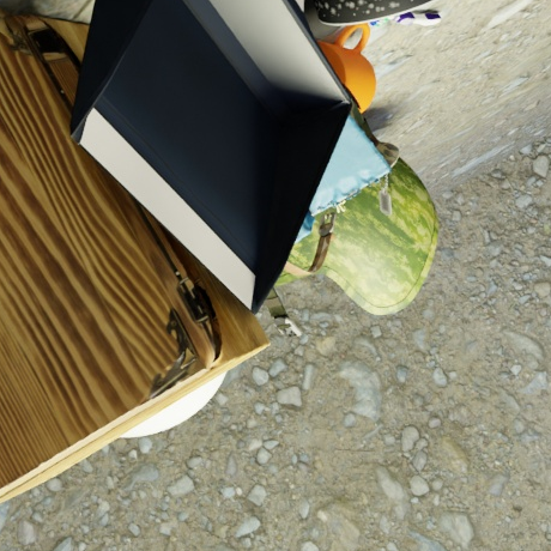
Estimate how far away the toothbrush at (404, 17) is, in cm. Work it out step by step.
Edges: (368, 21), (439, 21)
Real size across the view ≈ 7.8 cm
Size in pixels = 439 - 368 = 71 px
Focal length ≈ 1100 px
Depth = focal length · real size / size in pixels = 1100 · 7.8 / 71 = 120.8 cm
